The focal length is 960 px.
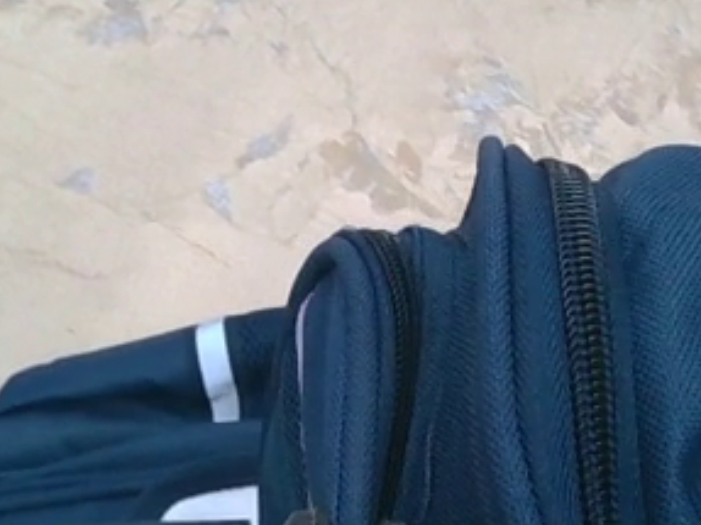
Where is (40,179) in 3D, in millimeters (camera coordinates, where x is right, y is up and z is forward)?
(-152, 39, 486)

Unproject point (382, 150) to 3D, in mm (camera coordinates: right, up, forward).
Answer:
(17, 55, 493)

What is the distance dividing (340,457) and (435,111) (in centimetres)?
38.3

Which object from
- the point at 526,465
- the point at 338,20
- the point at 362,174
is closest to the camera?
the point at 526,465

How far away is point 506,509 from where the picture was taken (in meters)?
0.122

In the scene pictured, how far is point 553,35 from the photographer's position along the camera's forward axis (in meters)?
0.545

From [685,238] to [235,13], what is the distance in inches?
17.63

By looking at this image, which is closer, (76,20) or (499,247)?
(499,247)

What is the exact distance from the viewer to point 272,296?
0.439m

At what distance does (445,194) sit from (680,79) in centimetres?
15.4

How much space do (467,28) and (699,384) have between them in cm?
43.9

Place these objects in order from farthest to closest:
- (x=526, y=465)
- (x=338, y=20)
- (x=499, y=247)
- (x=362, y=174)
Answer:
(x=338, y=20) → (x=362, y=174) → (x=499, y=247) → (x=526, y=465)

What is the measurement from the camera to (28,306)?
17.31 inches

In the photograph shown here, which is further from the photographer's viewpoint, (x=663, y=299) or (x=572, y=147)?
(x=572, y=147)

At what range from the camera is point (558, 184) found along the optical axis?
6.02 inches

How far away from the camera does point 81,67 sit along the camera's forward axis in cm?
53.5

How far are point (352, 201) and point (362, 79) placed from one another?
0.085m

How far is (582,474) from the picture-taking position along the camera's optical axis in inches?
5.00

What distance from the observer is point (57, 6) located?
565mm

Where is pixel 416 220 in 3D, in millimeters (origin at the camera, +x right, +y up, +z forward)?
(32, 19, 465)

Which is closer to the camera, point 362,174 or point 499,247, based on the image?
point 499,247

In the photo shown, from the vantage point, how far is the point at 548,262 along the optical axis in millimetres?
145
